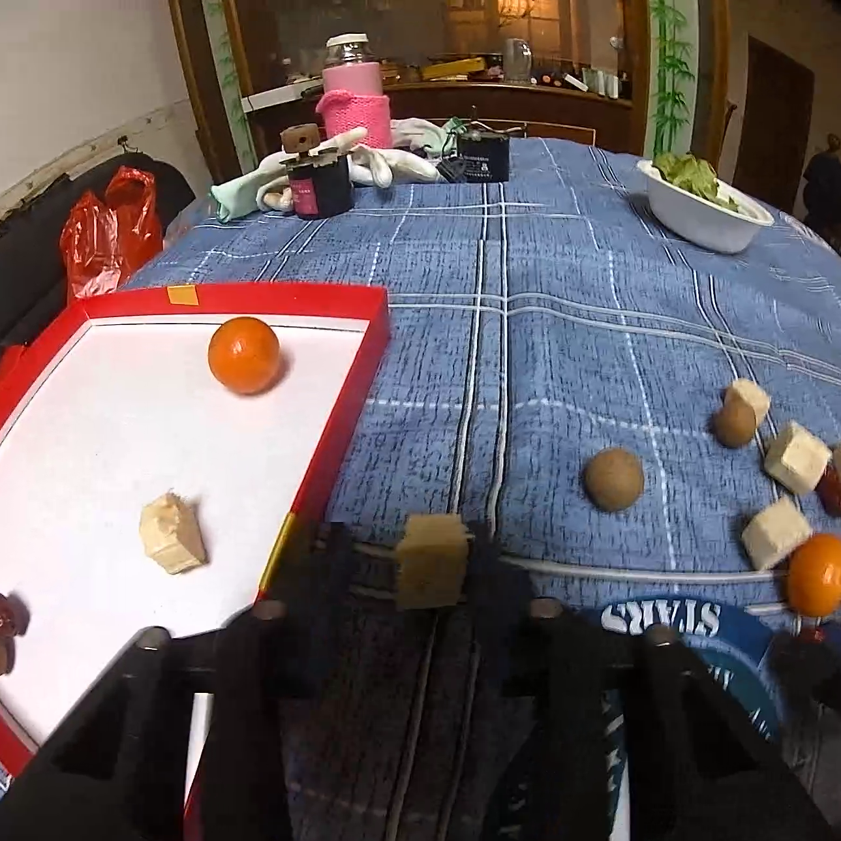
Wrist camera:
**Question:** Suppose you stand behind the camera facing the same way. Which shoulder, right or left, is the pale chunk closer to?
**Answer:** left

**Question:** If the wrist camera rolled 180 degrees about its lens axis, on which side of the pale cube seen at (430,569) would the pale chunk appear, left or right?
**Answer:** right

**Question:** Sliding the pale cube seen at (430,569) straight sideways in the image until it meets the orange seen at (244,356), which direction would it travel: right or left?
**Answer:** left

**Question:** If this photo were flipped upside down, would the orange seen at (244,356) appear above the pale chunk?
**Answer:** no

